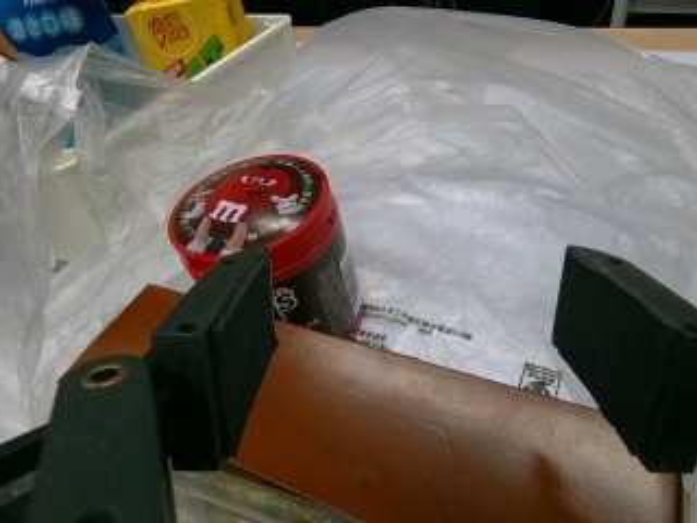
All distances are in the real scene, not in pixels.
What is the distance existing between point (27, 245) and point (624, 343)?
0.18 m

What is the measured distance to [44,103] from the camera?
0.559 ft

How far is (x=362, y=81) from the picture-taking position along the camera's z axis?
236 millimetres

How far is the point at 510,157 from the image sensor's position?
0.27 m

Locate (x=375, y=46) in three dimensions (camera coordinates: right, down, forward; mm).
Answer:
(13, -101, 222)

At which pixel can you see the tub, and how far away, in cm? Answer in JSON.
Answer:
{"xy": [268, 234], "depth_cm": 16.8}

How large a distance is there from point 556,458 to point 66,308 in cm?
20.0

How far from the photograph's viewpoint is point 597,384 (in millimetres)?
86

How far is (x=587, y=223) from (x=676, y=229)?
4.0 centimetres

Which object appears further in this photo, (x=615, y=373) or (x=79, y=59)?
(x=79, y=59)

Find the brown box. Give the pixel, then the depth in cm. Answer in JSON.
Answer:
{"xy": [425, 447], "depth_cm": 12.2}

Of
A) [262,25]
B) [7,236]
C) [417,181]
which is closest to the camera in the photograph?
[7,236]

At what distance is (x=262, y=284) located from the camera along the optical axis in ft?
0.31

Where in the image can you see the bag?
[567,164]

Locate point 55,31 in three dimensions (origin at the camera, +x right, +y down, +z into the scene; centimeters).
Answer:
(-20.9, -16.5, 34.8)

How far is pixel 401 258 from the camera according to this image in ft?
0.81

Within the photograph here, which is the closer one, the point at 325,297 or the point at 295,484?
the point at 295,484

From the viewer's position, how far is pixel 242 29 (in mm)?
328

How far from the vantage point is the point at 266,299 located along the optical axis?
9.7cm

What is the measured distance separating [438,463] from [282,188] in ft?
0.37
